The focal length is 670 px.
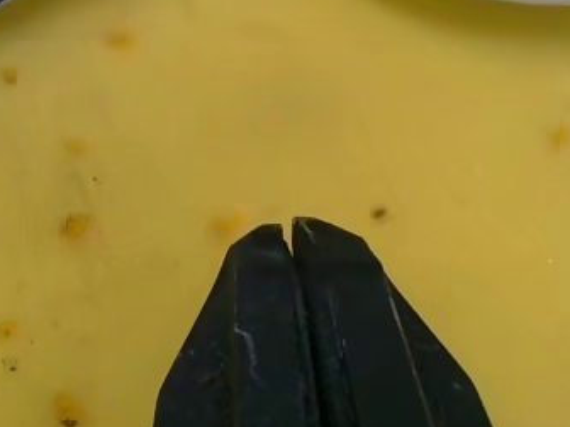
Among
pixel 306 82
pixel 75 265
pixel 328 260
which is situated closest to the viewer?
pixel 328 260

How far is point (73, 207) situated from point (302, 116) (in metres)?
0.045

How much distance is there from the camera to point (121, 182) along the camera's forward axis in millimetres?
113

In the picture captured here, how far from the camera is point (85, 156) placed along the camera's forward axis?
114mm

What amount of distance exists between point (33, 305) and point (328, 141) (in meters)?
0.059

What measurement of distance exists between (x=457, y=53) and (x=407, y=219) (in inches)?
1.69

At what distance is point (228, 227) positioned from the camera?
0.369ft

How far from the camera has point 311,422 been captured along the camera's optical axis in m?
0.063

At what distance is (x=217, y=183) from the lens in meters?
0.116

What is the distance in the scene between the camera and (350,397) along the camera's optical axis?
2.55 inches

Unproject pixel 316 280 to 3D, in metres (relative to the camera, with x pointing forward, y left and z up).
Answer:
(0.080, -0.004, -0.008)

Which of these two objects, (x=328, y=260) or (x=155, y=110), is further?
(x=155, y=110)

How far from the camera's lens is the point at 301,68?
0.130m

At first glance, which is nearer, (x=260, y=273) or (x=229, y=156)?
(x=260, y=273)

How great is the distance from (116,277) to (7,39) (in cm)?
5.3

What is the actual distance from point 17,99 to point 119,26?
0.025 meters

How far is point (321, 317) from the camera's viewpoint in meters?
0.074

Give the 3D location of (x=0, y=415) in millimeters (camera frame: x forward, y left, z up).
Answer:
(94, 41, -29)

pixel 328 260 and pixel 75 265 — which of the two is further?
pixel 75 265

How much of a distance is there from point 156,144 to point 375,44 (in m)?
0.051

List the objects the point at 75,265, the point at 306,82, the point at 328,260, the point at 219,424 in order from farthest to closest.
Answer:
1. the point at 306,82
2. the point at 75,265
3. the point at 328,260
4. the point at 219,424

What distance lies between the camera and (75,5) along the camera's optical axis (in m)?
0.128

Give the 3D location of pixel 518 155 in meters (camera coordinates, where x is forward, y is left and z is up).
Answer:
(0.129, -0.044, 0.011)
